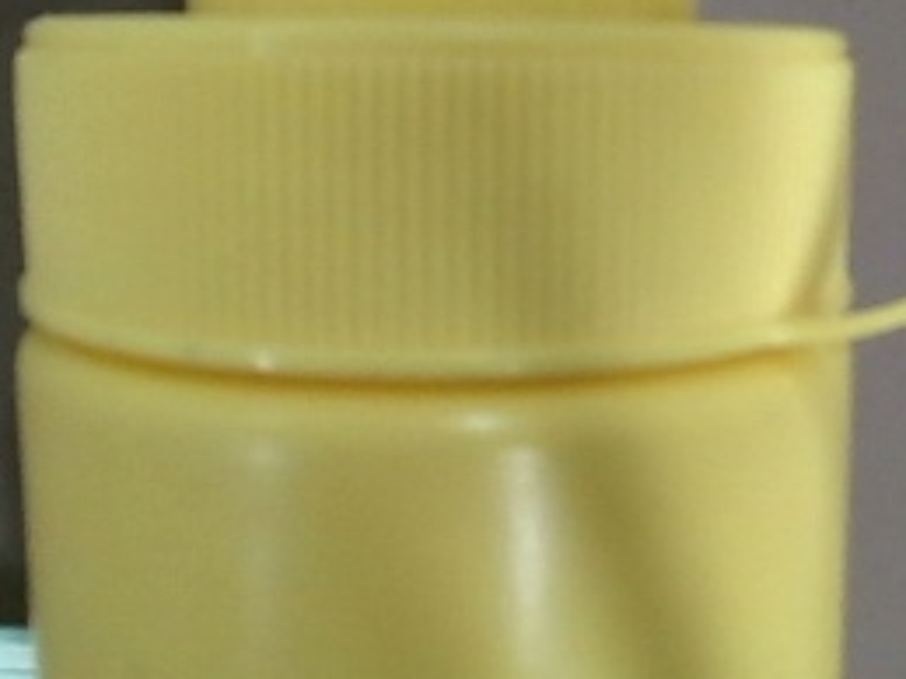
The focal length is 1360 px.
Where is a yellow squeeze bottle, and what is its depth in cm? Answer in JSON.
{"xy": [435, 523], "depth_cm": 7.9}
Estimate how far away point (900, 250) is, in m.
0.31
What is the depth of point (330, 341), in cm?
7.8
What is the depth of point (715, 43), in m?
0.08
